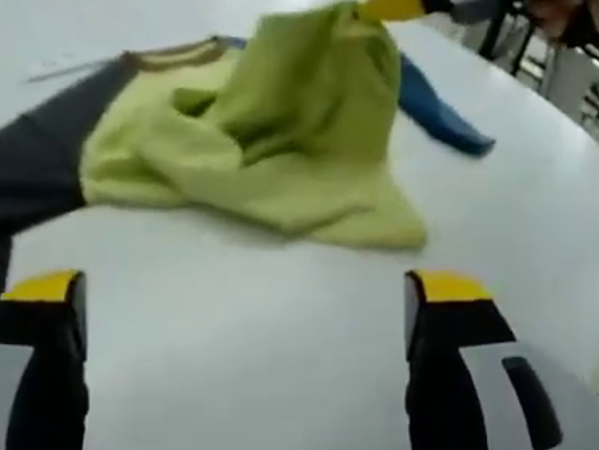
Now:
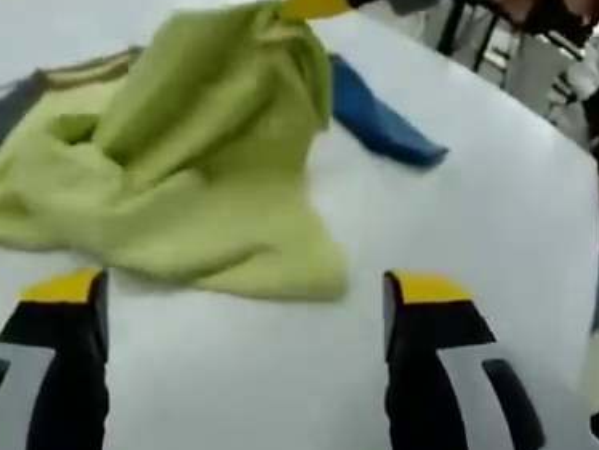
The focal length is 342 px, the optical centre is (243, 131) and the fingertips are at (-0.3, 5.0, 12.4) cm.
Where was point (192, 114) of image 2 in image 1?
[291, 96]
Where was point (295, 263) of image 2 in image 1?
[383, 222]
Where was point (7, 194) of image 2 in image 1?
[127, 158]
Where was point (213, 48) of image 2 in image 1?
[306, 41]
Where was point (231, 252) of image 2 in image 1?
[332, 211]
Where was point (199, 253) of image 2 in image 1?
[309, 210]
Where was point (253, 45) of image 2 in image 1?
[337, 40]
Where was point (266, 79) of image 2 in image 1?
[349, 70]
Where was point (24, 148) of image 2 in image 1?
[142, 118]
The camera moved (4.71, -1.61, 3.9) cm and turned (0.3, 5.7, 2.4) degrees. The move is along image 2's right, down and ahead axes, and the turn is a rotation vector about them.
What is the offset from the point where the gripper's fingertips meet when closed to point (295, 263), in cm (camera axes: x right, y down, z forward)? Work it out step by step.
Same point in image 1: (383, 222)
Lens distortion: too large to triangulate
Depth by eye ≈ 18.6 cm
Right of the camera ≈ 3.0 cm
Down from the camera ≈ 7.6 cm
From the fingertips = (right, down, depth) − fingertips = (3.0, 7.6, 18.6) − (-0.3, 5.0, 12.4) = (3.3, 2.6, 6.2) cm
Between the fingers? no
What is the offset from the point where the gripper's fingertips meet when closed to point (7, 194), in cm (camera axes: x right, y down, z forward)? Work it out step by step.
Same point in image 1: (127, 158)
Lens distortion: too large to triangulate
Depth by eye ≈ 17.5 cm
Right of the camera ≈ -14.9 cm
Down from the camera ≈ 4.0 cm
From the fingertips = (right, down, depth) − fingertips = (-14.9, 4.0, 17.5) − (-0.3, 5.0, 12.4) = (-14.6, -1.0, 5.1) cm
Between the fingers? no
